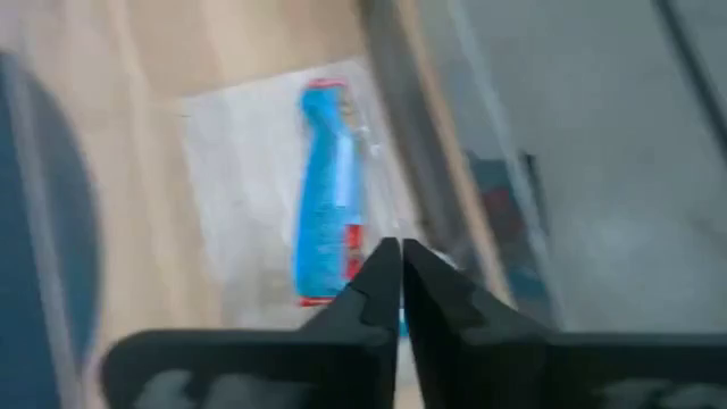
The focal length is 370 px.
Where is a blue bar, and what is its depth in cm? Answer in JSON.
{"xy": [324, 222], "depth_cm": 19.5}
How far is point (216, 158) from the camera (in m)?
0.22
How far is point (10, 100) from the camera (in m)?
0.21
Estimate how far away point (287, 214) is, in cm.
21.8
